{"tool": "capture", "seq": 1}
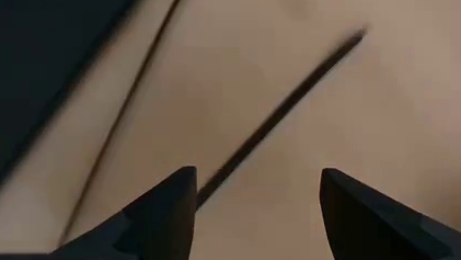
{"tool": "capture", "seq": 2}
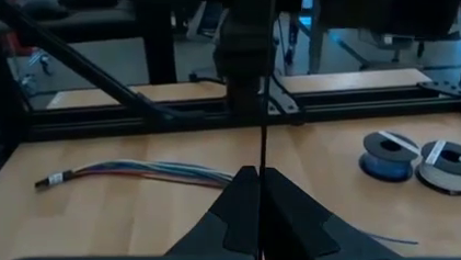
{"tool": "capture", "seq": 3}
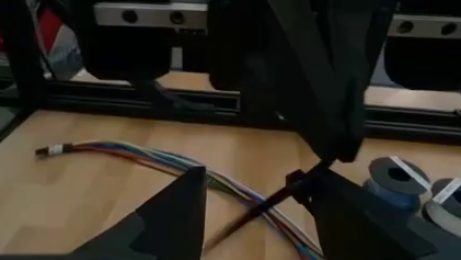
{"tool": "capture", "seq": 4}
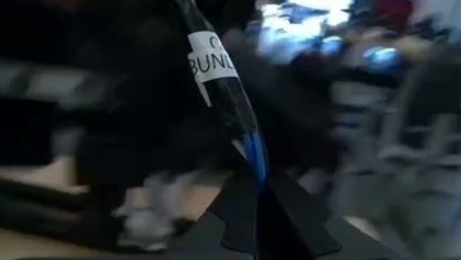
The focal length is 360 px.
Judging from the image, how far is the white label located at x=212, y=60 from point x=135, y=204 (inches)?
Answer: approximately 14.0 in
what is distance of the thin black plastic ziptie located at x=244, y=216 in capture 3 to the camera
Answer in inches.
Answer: approximately 15.2 in
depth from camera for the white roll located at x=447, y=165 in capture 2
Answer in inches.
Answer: approximately 16.7 in
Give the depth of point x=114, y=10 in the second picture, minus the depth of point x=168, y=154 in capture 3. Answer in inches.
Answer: 15.7 in
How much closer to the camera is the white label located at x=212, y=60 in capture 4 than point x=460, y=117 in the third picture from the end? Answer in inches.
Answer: 18.3 in
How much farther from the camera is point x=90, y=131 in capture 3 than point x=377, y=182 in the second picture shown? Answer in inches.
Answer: 3.0 in
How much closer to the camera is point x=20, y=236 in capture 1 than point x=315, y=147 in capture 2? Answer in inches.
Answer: 14.6 in
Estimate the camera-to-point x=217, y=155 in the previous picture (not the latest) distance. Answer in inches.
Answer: approximately 19.4 in
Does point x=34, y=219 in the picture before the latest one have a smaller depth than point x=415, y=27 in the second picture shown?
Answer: no
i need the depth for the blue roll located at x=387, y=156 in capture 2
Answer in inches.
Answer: approximately 17.4 in
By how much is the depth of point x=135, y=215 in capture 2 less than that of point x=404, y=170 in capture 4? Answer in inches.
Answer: 65.6 in
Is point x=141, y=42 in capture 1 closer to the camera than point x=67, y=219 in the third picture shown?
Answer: yes
